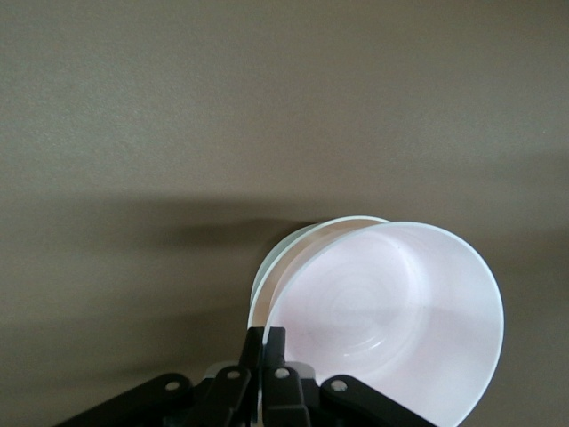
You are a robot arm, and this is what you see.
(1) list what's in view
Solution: black gripper, nested round containers, plain greyish-brown surface
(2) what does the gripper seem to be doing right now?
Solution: gripping or stacking nested containers
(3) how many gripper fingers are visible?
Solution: two
(4) From the camera's point of view, is the spot at pixel <134, 313> or the spot at pixel <376, 133> farther away?
Solution: the spot at pixel <376, 133>
(5) Distance from camera: which is greater, the spot at pixel <537, 236> or the spot at pixel <212, 60>?
Solution: the spot at pixel <537, 236>
(6) Between the white bowl @ <286, 252> and the spot at pixel <353, 295>, what's the distance (m)?
Solution: approx. 0.048 meters
